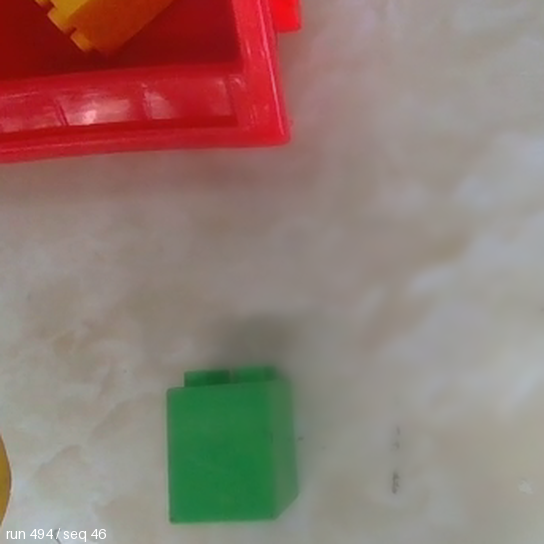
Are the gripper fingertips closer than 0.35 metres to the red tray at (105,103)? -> yes
